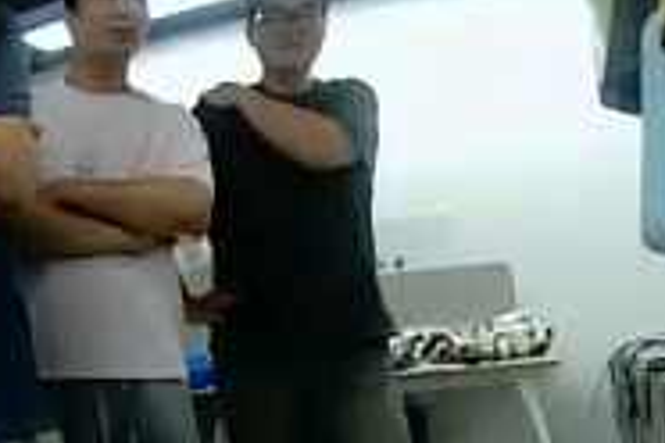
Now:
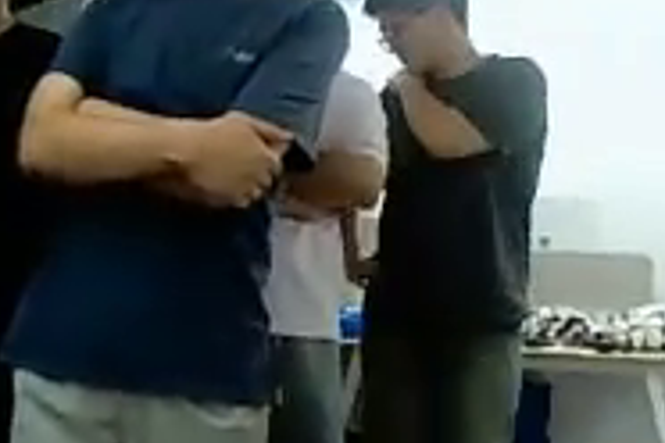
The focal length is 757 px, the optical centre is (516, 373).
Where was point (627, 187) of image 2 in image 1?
[475, 199]
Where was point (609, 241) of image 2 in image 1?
[464, 254]
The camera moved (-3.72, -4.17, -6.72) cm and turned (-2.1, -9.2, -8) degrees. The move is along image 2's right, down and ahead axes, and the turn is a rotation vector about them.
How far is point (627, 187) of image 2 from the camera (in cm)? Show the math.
In image 1: (475, 199)
Lens distortion: small
Without the rotation = (475, 199) rotated by (2.1, 9.2, 8) degrees = (624, 173)
Shift in y = 173 - 187 = -14 px
Pixels from centre = 173 - 373 = -200 px
Depth = (focal length · move down - pixels from centre · move ahead) / shift = (757 · (-4.17) - (-200) · (-6.72)) / (-14) = (-3156.69 - 1344) / (-14) = -4500.69 / (-14) = 321.5 cm
